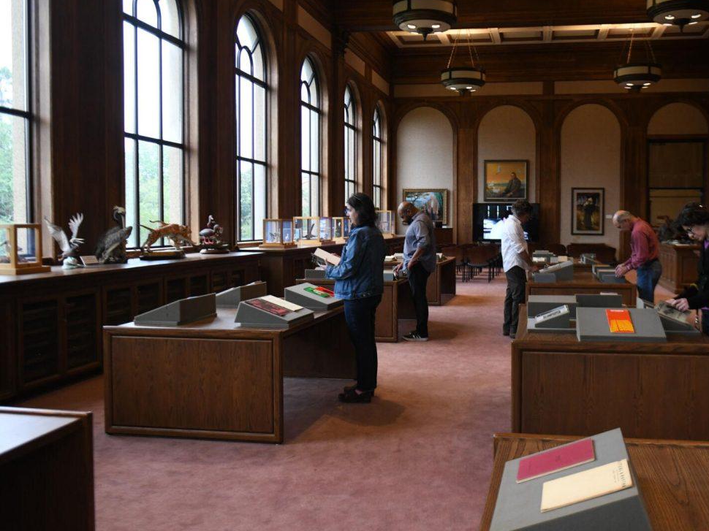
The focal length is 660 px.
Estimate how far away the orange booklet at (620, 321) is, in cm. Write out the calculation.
Opposite edges: (607, 321), (632, 321)
Actual size ≈ 14.1 cm
Size in pixels = 632 - 607 = 25 px
Depth = focal length * actual size / size in pixels = 660 * 14.1 / 25 = 372.2 cm
